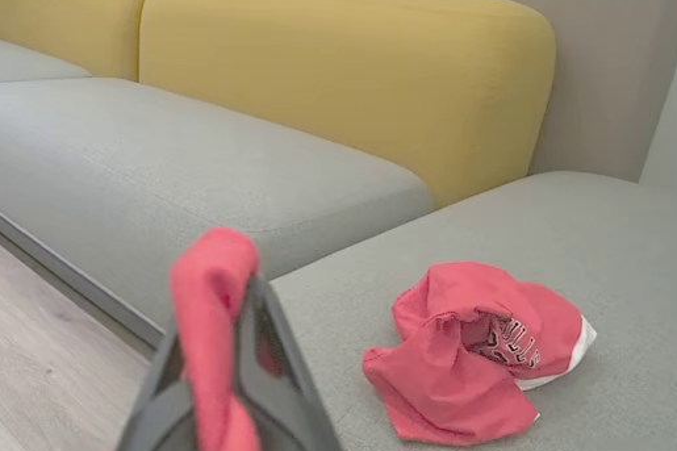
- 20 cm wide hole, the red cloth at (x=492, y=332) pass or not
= Yes
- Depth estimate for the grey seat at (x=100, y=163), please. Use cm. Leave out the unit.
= 120.6
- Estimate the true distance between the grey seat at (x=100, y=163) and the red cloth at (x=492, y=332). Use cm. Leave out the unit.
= 85.0
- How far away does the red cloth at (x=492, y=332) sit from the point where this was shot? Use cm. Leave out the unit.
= 52.9
